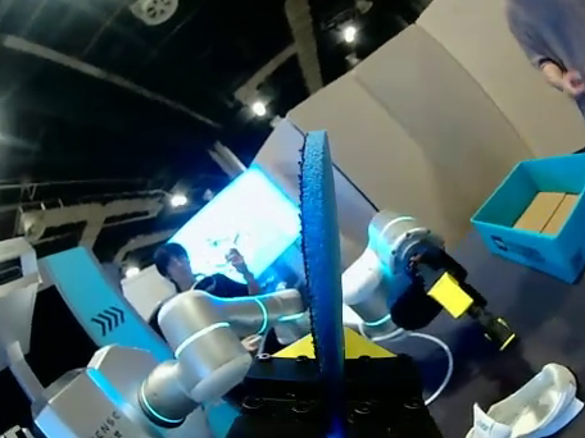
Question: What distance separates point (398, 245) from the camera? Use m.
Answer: I'd estimate 0.39 m.

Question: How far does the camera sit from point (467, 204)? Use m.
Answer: The depth is 1.85 m.

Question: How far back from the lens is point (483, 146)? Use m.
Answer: About 1.78 m from the camera.

